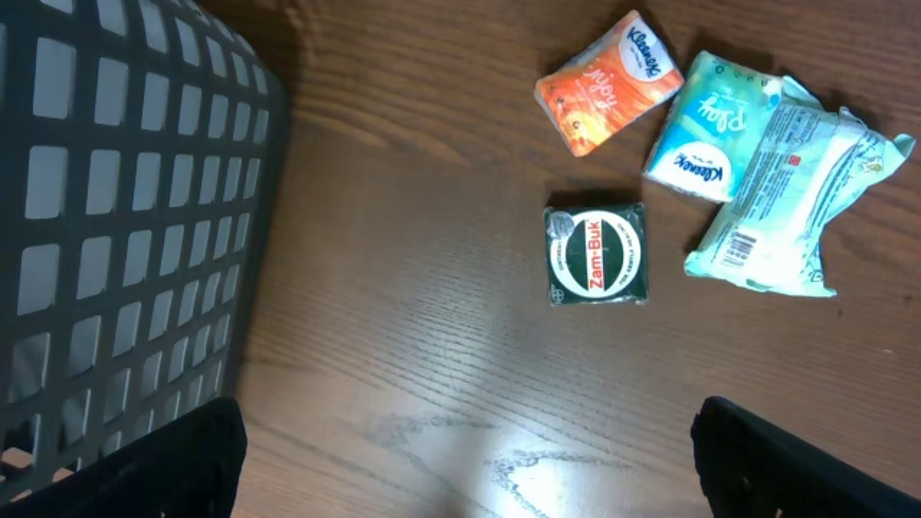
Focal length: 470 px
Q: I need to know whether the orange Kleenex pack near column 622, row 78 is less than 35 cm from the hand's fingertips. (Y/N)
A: Y.
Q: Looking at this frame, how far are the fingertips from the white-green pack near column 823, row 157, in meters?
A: Approx. 0.267 m.
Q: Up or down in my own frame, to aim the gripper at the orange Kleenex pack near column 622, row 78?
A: Up.
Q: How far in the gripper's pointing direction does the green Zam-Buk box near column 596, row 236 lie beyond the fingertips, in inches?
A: Approx. 7.8 in.
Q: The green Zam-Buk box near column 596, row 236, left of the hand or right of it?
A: Right.
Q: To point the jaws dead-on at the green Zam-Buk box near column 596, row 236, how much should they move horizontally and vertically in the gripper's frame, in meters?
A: 0.082 m right; 0.044 m down.
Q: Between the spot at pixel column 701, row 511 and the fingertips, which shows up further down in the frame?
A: The spot at pixel column 701, row 511.
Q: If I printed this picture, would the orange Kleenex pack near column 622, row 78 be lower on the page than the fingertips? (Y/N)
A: N.
